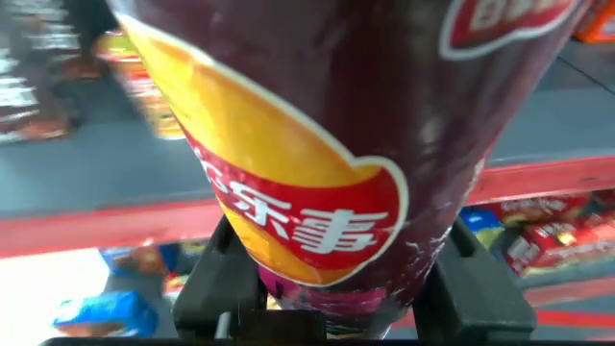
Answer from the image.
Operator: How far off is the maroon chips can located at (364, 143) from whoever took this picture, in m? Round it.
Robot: 0.04 m.
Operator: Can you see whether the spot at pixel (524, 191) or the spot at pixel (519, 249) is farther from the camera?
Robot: The spot at pixel (519, 249).
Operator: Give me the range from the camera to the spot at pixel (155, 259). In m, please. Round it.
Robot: 0.62 m.
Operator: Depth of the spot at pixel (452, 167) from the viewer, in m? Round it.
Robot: 0.04 m.
